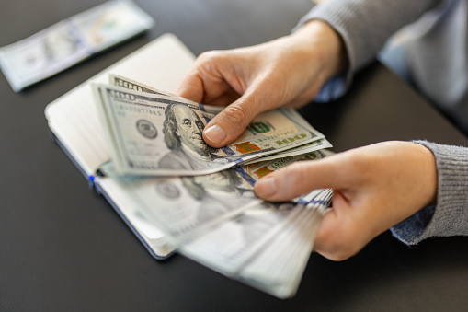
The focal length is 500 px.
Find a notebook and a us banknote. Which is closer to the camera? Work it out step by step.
Notebook: pixel (91, 135), depth ≈ 39.5 cm
Us banknote: pixel (180, 133), depth ≈ 34.8 cm
Compare the depths: 34.8 < 39.5
Closer: us banknote
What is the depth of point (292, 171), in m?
0.31
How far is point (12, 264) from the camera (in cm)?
33.7
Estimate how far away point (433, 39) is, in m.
0.51
